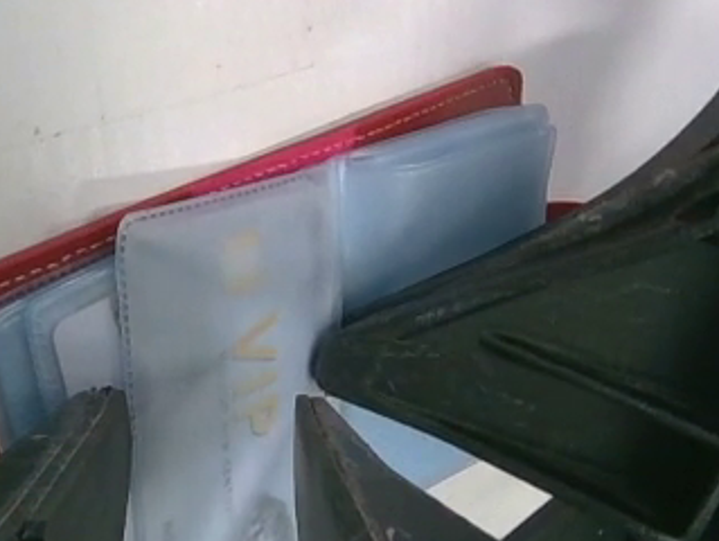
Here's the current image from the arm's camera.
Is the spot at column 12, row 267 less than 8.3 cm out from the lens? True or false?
False
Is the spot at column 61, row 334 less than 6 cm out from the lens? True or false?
False
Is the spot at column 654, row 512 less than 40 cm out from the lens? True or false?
True
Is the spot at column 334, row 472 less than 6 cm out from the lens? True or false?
False
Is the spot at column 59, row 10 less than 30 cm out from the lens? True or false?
True
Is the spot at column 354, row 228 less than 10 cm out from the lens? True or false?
False
